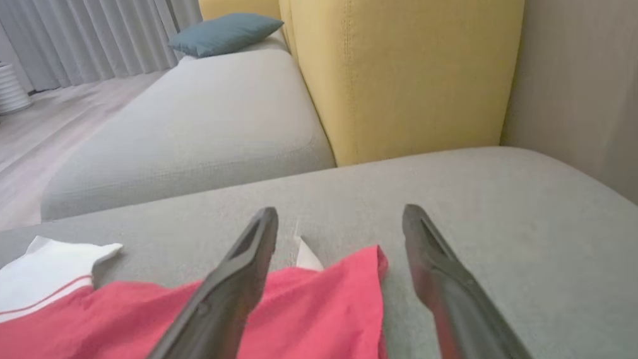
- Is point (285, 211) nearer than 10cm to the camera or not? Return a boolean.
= false
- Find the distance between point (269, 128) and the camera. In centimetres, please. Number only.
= 64.6
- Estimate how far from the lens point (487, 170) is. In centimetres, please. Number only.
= 38.2
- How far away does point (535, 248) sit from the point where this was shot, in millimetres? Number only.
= 257
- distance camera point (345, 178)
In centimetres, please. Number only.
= 40.5
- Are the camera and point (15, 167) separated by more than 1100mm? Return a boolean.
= true
